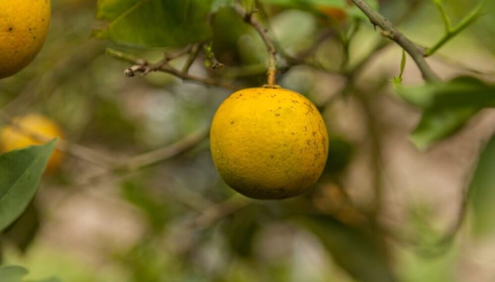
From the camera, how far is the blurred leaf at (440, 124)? 48.8 centimetres
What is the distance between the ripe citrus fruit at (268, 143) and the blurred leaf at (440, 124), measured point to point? 10.9 centimetres
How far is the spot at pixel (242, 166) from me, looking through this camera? 54.9 centimetres
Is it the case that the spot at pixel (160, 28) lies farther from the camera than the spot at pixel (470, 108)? Yes
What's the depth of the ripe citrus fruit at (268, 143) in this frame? 54.5 centimetres
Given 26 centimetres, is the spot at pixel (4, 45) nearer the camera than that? No
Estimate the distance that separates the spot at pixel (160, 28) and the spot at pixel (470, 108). 22.0 centimetres
